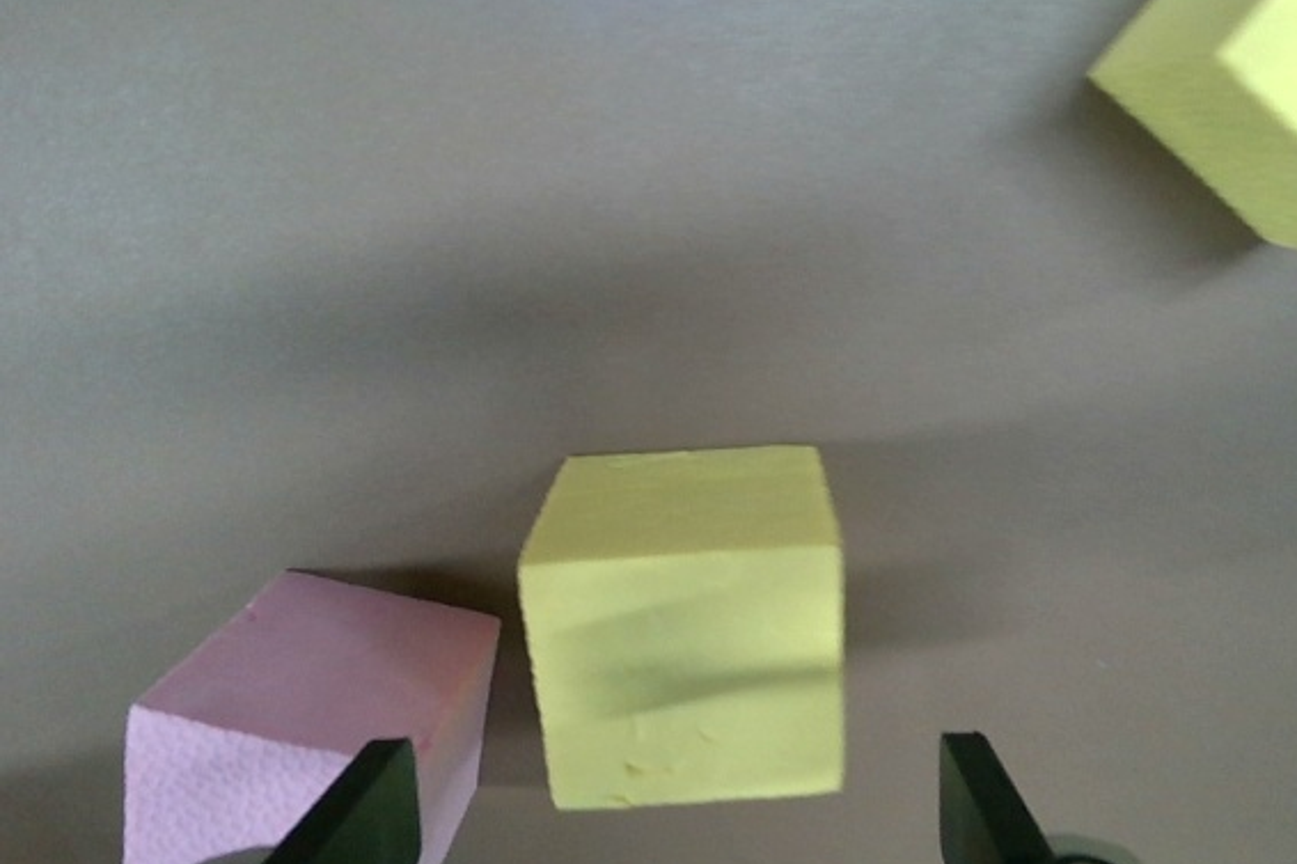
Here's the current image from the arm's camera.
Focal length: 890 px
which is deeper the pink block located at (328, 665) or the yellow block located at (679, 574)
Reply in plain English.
Measured from the camera, the farther of the pink block located at (328, 665) and the yellow block located at (679, 574) is the pink block.
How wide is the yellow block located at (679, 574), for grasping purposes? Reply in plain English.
Width-wise, the yellow block located at (679, 574) comes in at 6.2 cm.
